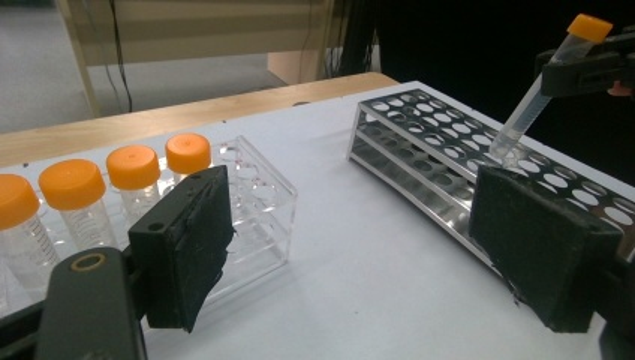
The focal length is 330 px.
**Question:** Along the viewing direction, how far away is the spot at pixel (402,38)?
**Answer:** 138.6cm.

**Question:** The spot at pixel (276,276) vs the spot at pixel (166,279): how much deeper into the scene is the first?
**Answer:** 17.9cm.

**Question:** Tell me how far into the scene the spot at pixel (454,35) sits, measured from the camera.
**Answer:** 117.9cm.

